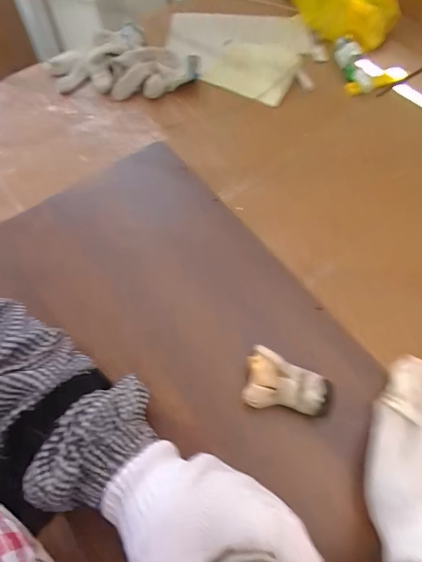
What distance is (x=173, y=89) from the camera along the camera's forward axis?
0.64 meters

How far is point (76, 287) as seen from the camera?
658 mm

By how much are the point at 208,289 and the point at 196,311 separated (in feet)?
0.20

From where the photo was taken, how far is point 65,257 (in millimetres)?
600

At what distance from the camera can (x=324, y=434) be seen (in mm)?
328

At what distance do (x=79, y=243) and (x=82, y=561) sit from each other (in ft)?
1.35

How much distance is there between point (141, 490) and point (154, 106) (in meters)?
0.59

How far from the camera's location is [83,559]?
0.934ft

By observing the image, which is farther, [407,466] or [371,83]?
[371,83]

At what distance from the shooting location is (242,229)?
59.4cm

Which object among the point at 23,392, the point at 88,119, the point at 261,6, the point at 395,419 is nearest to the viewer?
the point at 23,392

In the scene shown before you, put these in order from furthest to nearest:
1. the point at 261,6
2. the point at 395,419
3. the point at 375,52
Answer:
the point at 261,6 → the point at 375,52 → the point at 395,419

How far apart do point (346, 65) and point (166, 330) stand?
60.4 centimetres

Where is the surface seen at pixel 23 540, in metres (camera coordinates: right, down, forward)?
(-0.105, 0.146, 0.206)

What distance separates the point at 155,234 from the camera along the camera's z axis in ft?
1.83

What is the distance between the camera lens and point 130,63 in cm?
62.0

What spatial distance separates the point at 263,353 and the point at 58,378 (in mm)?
175

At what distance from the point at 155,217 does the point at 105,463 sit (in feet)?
1.13

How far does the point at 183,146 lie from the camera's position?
63.1cm

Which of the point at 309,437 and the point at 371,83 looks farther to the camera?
the point at 371,83

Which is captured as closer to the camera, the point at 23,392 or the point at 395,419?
the point at 23,392

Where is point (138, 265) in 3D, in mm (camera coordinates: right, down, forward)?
(-124, -27, 629)

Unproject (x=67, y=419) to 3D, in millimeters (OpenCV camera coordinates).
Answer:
(-102, 98, 261)
